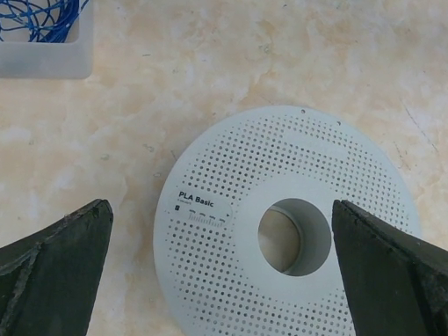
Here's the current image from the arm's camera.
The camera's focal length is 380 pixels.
> my fingertips and the pale grey perforated spool at (264, 319), less than 90 mm apart?
1) No
2) Yes
1
